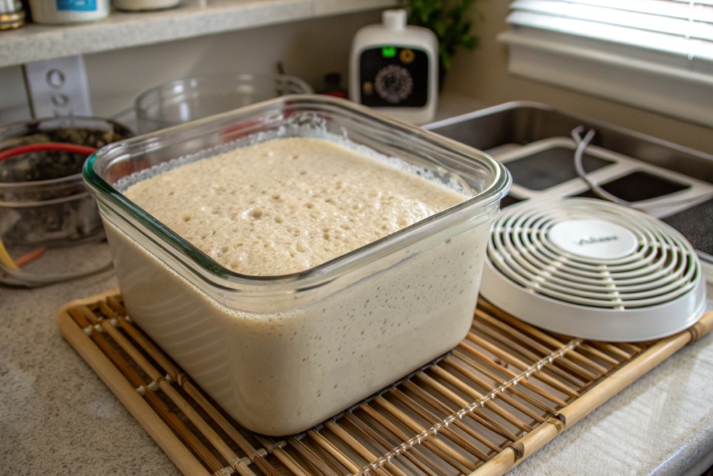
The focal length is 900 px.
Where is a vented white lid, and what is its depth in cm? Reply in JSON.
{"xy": [592, 271], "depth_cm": 68.5}
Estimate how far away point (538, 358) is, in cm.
62.6
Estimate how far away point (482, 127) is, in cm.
96.9
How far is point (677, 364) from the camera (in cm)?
62.5
